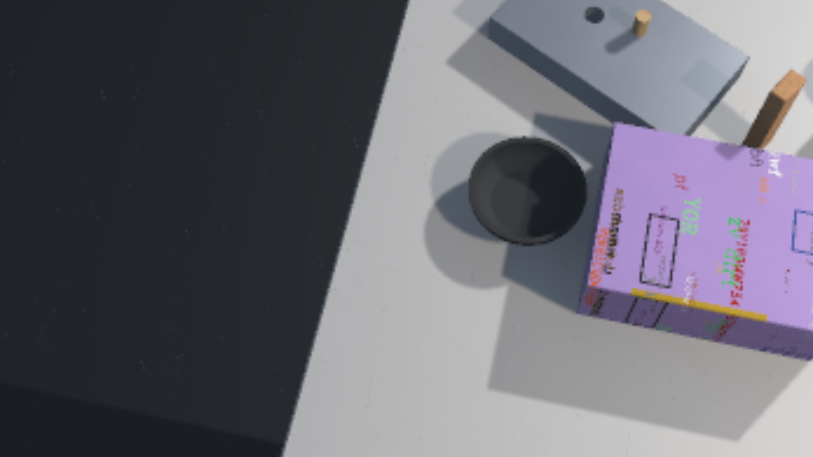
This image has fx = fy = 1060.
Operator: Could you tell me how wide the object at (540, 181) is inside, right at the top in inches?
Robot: about 2.9 inches
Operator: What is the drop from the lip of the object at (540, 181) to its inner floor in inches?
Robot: about 0.8 inches
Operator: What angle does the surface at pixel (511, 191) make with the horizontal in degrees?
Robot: about 0°
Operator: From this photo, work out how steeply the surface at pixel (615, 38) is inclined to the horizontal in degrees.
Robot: about 0°
